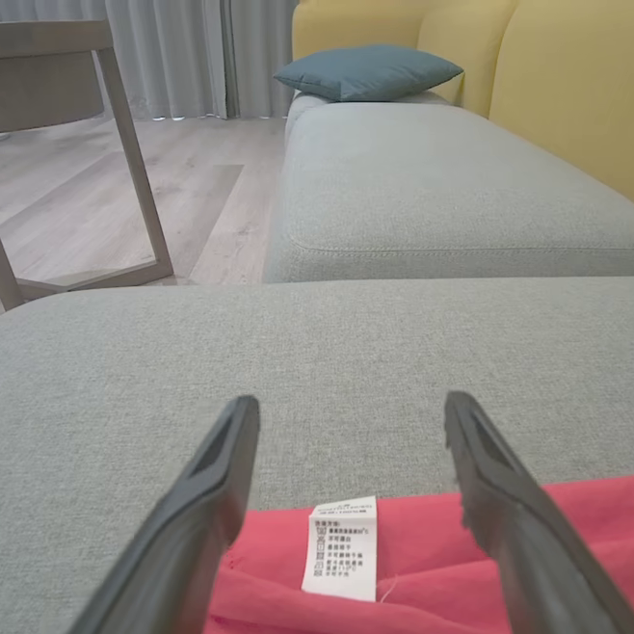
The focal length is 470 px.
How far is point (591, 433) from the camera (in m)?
0.241
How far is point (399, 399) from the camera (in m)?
0.266
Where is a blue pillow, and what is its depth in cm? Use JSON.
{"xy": [369, 73], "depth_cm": 145.4}
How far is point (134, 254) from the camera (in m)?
1.350
